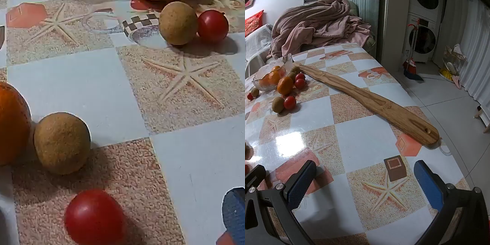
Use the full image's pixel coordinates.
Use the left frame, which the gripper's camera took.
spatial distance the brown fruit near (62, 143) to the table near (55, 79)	55 millimetres
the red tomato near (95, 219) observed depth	91 millimetres
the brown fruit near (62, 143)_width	23 millimetres
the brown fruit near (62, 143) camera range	107 millimetres
